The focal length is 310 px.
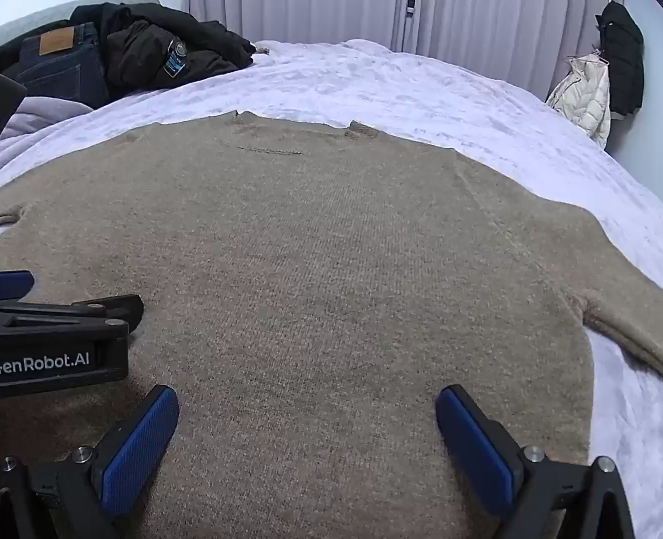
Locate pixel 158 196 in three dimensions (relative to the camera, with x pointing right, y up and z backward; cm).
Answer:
(-12.4, 5.7, -19.6)

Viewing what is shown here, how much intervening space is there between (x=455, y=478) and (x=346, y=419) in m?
0.045

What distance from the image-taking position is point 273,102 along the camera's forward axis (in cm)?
37.4

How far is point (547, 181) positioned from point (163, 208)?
1.239ft

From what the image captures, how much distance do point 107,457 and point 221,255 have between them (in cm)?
11.6

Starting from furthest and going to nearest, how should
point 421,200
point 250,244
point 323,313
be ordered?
1. point 421,200
2. point 250,244
3. point 323,313

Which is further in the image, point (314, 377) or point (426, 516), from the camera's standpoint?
point (314, 377)

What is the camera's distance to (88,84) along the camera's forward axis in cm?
43.4

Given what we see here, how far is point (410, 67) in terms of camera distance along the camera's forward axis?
754mm

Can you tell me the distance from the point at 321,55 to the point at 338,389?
1.055 m

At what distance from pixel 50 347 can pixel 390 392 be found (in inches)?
4.58

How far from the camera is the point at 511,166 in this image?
288mm

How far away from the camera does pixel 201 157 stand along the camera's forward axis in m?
0.242

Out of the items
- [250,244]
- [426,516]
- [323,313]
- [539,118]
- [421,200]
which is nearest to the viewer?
[426,516]

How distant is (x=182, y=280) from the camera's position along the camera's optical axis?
0.453 feet

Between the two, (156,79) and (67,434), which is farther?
(156,79)

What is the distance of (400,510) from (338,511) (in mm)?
20

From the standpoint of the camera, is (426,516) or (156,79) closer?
(426,516)

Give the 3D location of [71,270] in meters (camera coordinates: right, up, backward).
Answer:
(-0.153, 0.004, -0.135)

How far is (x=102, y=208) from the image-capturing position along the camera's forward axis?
184 millimetres

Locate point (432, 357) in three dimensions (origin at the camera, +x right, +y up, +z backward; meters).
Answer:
(0.042, -0.035, -0.116)

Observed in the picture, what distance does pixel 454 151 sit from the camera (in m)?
0.270

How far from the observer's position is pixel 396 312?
0.133 metres
